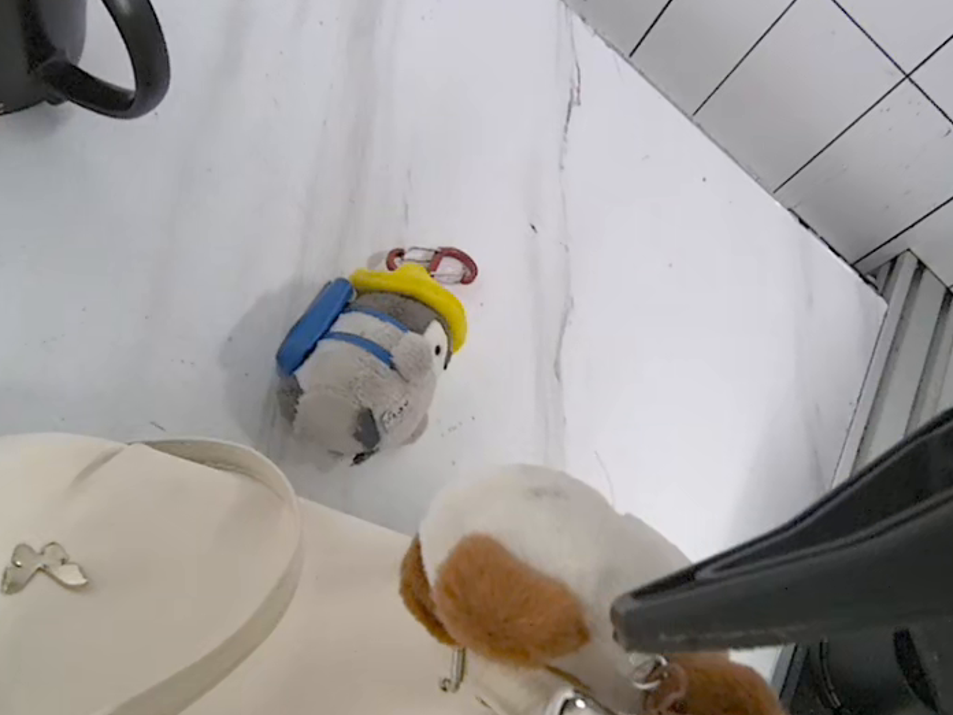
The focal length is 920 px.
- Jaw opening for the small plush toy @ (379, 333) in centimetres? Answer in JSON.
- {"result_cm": 6.4}
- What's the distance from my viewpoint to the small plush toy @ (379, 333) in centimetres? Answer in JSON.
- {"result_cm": 38.2}
